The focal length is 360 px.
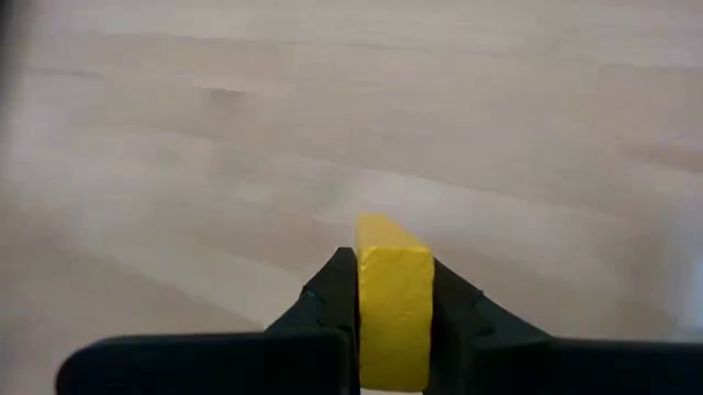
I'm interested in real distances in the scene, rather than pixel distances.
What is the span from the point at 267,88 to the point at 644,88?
27.6cm

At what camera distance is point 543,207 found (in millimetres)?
228

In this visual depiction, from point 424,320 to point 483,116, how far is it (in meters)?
0.207

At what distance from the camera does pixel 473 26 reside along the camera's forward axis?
25.6cm

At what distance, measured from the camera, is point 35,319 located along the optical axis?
0.398 metres

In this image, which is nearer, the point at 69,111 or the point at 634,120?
the point at 634,120

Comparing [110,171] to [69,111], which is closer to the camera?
[110,171]

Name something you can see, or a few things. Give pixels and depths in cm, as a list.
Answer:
- yellow bar [392,288]: 7.3 cm

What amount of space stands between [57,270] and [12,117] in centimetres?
22.7

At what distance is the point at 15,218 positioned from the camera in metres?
0.433

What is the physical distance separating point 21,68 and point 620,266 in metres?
0.683

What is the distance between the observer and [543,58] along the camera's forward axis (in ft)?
0.778

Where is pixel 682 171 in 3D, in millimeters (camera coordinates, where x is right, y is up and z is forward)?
(191, 16, 204)

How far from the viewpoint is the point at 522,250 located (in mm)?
230

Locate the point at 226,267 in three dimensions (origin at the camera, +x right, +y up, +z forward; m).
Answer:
(-0.112, -0.061, 0.312)

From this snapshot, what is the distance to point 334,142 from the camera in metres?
0.287

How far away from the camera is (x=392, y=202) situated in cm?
26.5

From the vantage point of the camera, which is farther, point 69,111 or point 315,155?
point 69,111
